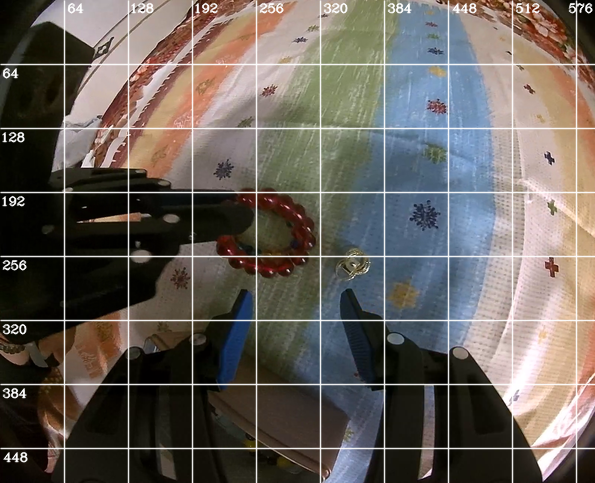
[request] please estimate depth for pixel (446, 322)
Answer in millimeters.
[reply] 126 millimeters.
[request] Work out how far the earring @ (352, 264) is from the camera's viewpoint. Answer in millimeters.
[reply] 161 millimeters.
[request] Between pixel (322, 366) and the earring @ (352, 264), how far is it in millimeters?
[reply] 79 millimeters.
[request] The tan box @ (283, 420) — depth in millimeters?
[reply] 103 millimeters.
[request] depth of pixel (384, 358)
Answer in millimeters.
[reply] 71 millimeters.
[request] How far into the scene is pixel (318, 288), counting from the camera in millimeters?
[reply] 165 millimeters.
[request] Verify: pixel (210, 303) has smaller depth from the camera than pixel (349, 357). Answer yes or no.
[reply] No.
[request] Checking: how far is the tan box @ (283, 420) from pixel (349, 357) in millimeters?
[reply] 65 millimeters.
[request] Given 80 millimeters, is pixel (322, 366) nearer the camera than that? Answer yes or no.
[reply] No.
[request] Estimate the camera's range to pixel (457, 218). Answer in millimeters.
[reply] 139 millimeters.
